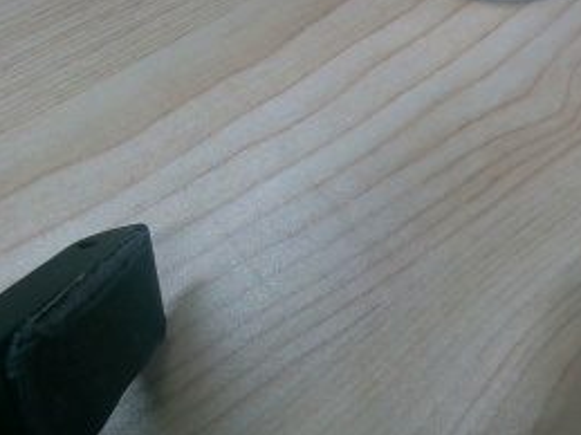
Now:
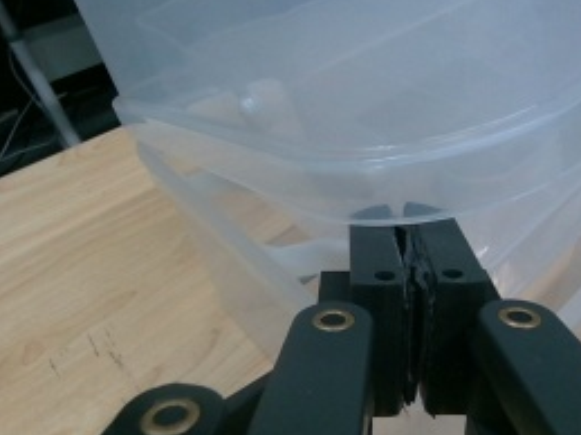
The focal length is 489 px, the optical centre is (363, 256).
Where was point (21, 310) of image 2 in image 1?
out of view
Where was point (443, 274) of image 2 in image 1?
on the gripper
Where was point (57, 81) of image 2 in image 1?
out of view
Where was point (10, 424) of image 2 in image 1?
out of view
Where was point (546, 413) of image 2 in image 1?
on the gripper
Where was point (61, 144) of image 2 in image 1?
out of view
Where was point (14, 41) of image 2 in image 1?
out of view
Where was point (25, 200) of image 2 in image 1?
out of view
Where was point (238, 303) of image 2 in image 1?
out of view
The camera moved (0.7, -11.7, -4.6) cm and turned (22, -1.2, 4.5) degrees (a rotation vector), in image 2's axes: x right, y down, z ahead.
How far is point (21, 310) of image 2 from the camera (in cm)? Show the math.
In image 1: out of view, so can't triangulate
Estimated depth ≈ 27.6 cm
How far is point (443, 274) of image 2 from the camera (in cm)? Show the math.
In image 1: it moves with the camera, so can't triangulate
Estimated depth ≈ 8.9 cm
